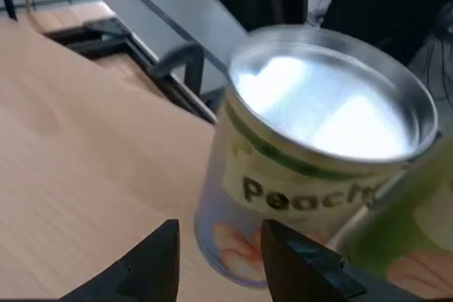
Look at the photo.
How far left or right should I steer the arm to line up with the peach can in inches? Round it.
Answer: 1 to the right
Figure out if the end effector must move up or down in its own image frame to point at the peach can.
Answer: up
